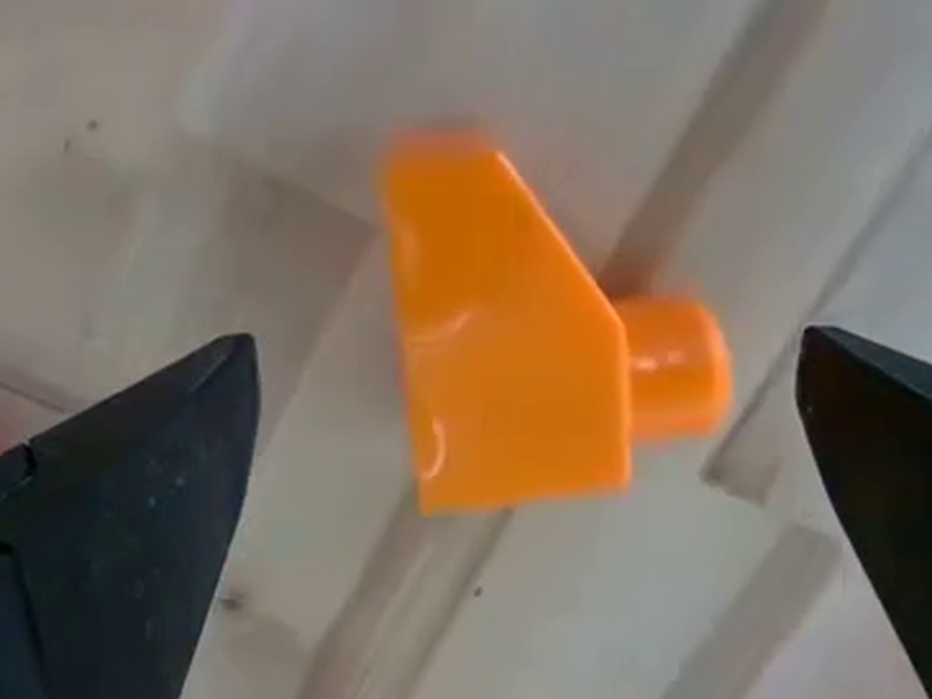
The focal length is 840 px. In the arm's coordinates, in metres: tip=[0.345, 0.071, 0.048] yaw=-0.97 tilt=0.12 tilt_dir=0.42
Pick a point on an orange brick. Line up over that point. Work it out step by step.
Orange brick: at (513, 349)
Where the gripper would land: (533, 305)
Offset right in the image: about -0.003 m
Offset up in the image: about -0.009 m
Image right, in the arm's axes = (cos(yaw), sin(yaw)) = (cos(-0.97), sin(-0.97)) = (0.565, -0.825)
Image up, in the arm's axes = (-sin(yaw), cos(yaw)) = (0.825, 0.565)
Move = offset right * image right + offset up * image up = -0.003 * (0.565, -0.825) + (-0.009) * (0.825, 0.565) = (-0.009, -0.003) m
New position = tip + move = (0.345, 0.071) + (-0.009, -0.003) = (0.336, 0.068) m
Distance to move = sqrt((-0.009)^2 + (-0.003)^2) = 0.009 m
Lined up before moving (within 0.02 m)? 0.009 < 0.02, so yes
